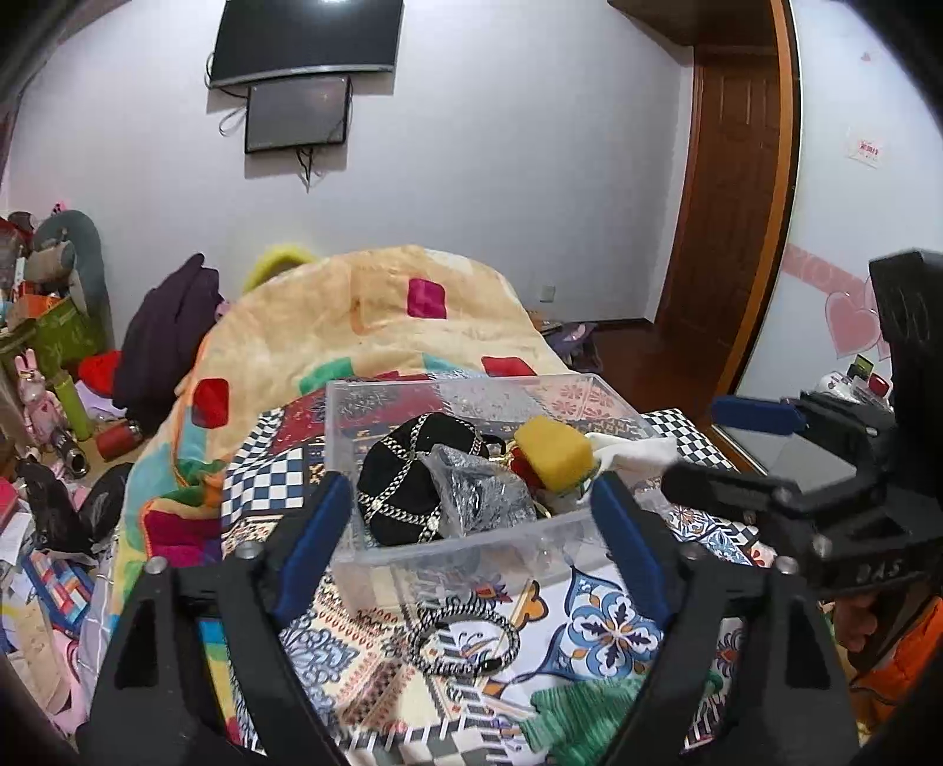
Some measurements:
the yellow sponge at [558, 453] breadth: 0.04 meters
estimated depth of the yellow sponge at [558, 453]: 0.23 meters
